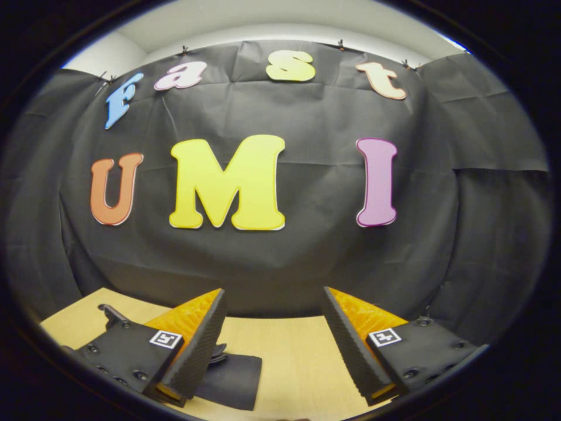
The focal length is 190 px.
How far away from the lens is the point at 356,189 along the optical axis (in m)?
0.555

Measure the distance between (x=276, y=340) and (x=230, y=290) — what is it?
273 mm

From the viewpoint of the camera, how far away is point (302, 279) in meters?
0.601

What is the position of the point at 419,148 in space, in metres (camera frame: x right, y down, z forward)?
(0.544, -0.277, 0.543)

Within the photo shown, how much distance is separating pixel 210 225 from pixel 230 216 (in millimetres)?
77

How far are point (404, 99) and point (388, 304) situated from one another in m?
1.013

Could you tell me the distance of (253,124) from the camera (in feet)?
1.827

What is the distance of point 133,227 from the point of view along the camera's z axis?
1.808 ft

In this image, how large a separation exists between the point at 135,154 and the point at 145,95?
1.196ft

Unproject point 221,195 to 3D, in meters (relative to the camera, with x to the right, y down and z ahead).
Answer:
(-0.179, -0.052, 0.551)

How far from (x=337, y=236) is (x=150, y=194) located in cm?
66.3

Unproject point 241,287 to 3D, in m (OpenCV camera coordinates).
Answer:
(-0.136, 0.308, 0.602)

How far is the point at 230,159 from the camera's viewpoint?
1.817 feet

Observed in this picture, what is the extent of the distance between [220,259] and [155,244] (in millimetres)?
259

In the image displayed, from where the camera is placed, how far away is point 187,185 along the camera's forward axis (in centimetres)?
54.7

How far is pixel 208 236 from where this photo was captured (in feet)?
1.837

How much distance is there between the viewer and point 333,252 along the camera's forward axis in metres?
0.582

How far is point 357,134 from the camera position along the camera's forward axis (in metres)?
0.555
